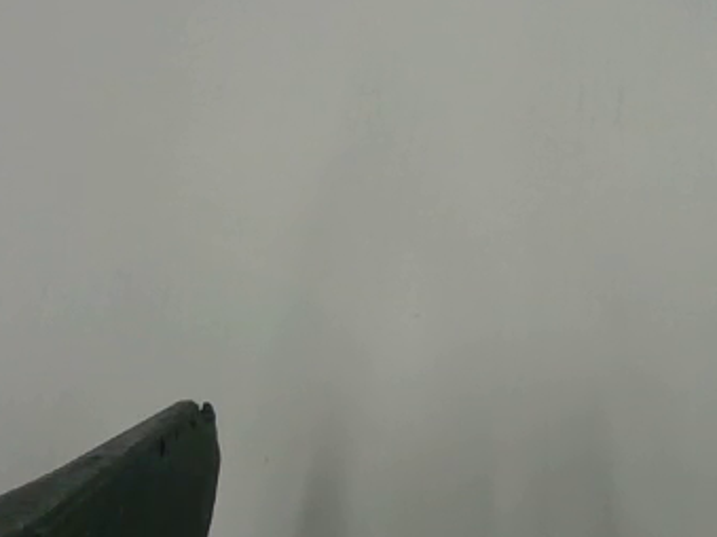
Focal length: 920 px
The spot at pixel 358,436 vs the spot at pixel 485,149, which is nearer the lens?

The spot at pixel 358,436.

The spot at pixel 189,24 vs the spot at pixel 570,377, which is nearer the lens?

The spot at pixel 570,377.

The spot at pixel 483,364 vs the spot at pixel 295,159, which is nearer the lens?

The spot at pixel 483,364.

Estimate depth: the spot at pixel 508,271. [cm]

Around 22.9 centimeters.

